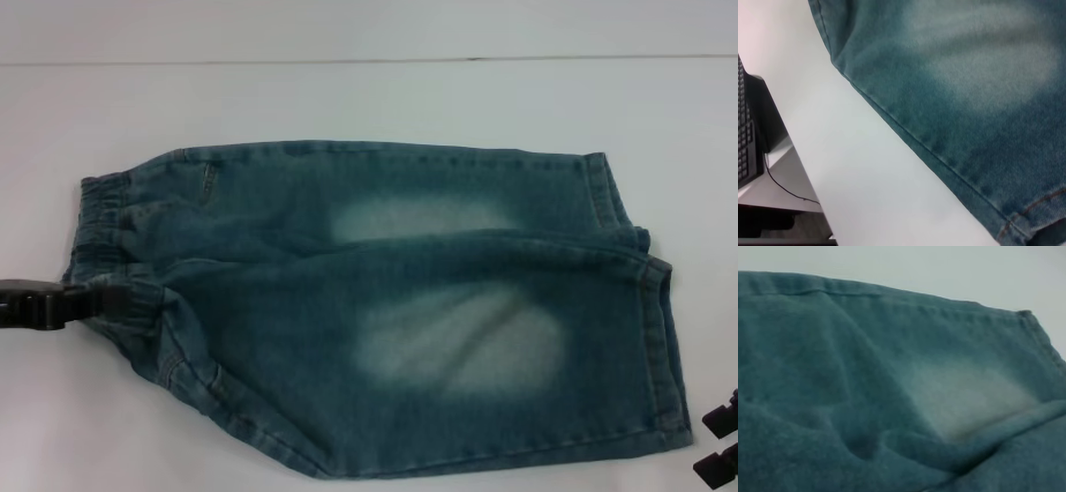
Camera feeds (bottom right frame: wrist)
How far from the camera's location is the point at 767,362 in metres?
0.325

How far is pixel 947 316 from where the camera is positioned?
497 mm

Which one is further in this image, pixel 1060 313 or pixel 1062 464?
pixel 1060 313

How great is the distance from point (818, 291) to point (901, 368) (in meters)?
0.072

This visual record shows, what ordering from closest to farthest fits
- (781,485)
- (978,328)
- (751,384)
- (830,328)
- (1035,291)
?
(781,485), (751,384), (830,328), (978,328), (1035,291)

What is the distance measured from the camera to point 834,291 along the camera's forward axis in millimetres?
410

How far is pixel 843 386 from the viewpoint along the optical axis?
0.351 meters

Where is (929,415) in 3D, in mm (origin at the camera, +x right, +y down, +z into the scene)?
(17, 28, 396)

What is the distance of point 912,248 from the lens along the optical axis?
1.775 ft

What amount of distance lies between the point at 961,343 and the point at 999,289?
0.141m

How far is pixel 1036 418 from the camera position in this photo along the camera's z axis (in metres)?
0.420

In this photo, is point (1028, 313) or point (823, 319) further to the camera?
point (1028, 313)

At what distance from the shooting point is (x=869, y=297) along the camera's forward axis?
1.428 feet

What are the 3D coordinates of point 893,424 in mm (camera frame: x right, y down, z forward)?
(-5, 31, 361)

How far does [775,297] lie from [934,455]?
0.414ft

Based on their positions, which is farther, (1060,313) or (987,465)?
(1060,313)

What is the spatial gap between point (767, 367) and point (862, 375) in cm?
6.7

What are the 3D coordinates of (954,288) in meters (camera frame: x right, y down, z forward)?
(0.043, -0.068, 0.542)

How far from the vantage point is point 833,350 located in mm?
367

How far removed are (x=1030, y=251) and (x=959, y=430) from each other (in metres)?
0.393

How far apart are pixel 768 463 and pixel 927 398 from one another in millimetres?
165

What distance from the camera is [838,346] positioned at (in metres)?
0.374

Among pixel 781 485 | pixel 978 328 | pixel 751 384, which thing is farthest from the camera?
pixel 978 328
